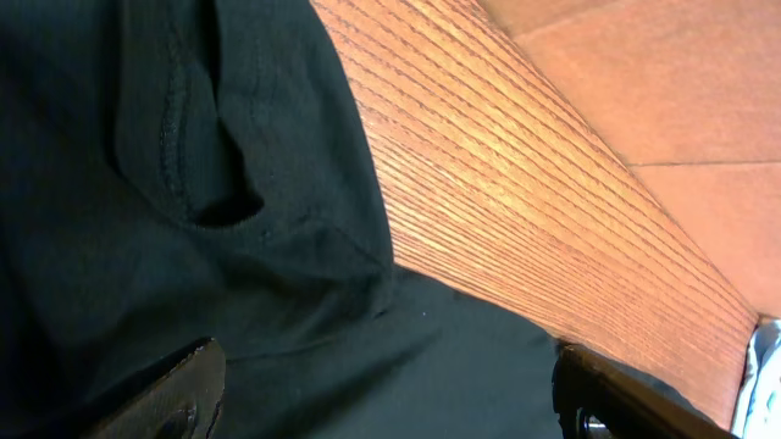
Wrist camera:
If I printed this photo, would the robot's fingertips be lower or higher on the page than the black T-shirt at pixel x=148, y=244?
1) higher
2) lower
2)
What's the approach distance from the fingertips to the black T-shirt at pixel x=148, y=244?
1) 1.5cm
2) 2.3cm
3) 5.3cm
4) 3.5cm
4)
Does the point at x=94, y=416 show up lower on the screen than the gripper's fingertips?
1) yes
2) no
1)
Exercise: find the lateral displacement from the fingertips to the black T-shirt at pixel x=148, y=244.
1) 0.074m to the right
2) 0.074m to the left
2)
